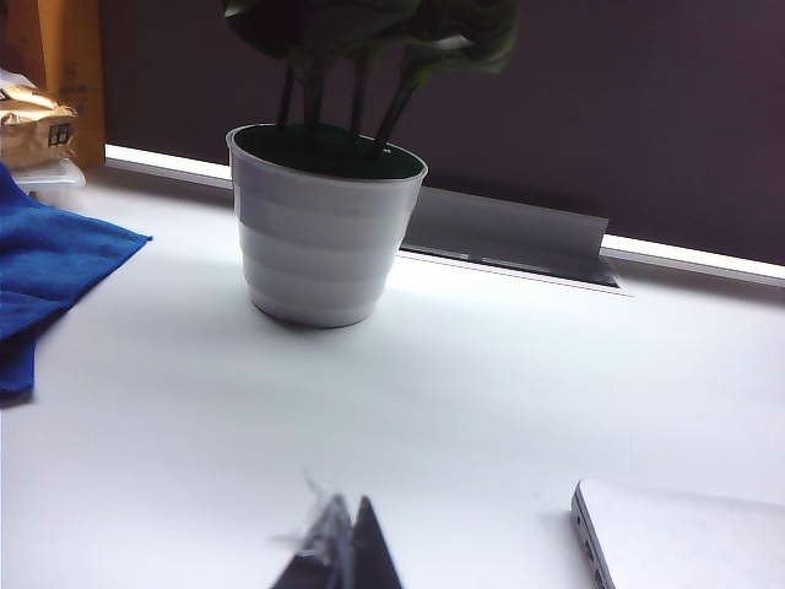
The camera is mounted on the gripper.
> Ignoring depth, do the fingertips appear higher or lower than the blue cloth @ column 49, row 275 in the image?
Lower
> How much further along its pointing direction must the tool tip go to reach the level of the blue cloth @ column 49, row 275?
32.4cm
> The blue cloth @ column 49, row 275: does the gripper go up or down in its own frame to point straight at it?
Down
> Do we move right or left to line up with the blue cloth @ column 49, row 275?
Left
